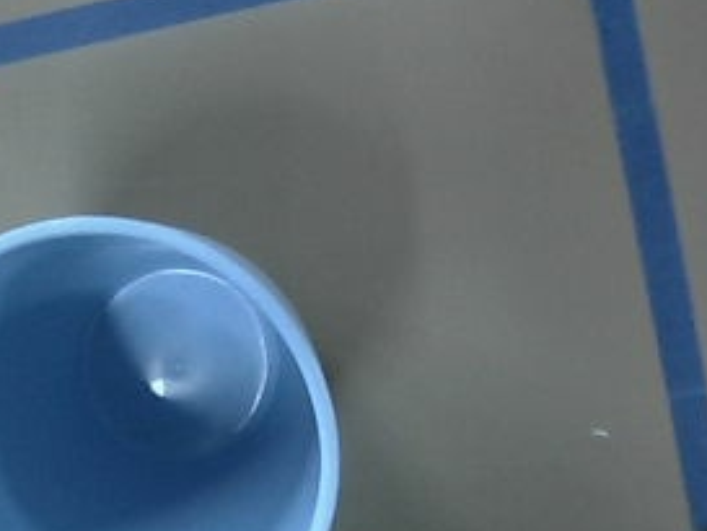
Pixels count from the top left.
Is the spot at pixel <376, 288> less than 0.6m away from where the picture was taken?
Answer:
yes
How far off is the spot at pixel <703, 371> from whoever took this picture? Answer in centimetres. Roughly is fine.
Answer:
~30cm
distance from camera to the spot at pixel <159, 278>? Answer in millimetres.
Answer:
~298mm
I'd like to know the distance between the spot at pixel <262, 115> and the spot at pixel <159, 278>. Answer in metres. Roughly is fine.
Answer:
~0.05m
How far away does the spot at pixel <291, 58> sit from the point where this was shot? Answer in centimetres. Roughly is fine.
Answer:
~29cm
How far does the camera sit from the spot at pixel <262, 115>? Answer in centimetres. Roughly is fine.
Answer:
~30cm
